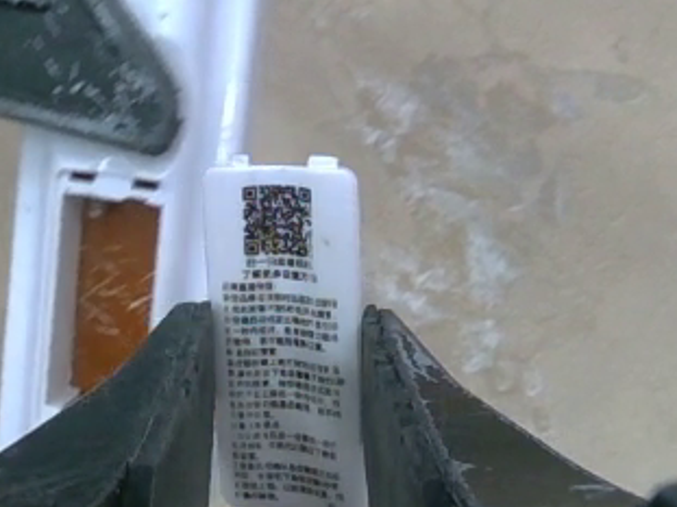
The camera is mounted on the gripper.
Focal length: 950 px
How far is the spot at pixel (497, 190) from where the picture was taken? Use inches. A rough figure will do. roughly 15 inches
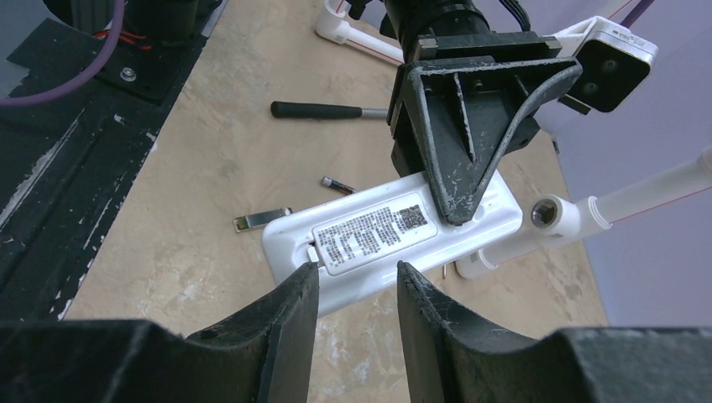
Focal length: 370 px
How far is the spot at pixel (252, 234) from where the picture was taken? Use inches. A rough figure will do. roughly 14 inches
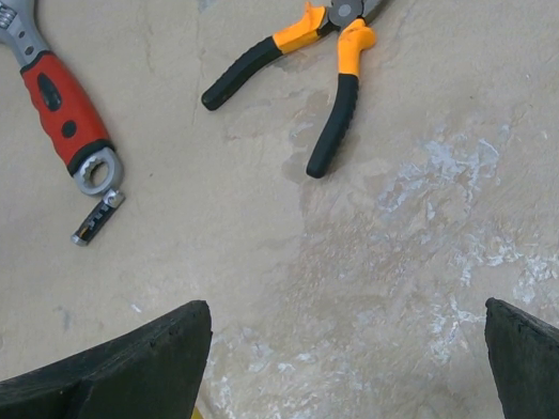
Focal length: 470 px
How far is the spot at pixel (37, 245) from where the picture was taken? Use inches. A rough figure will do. roughly 13 inches
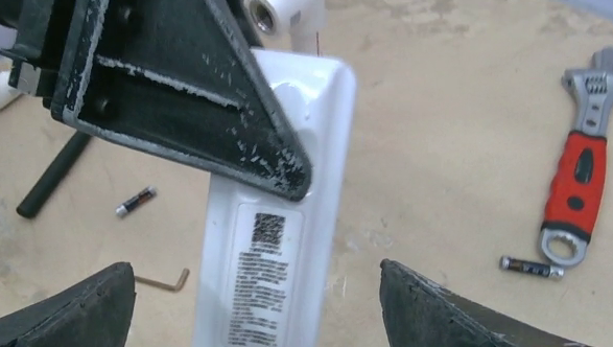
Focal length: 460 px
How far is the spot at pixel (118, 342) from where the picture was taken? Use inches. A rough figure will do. roughly 5 inches
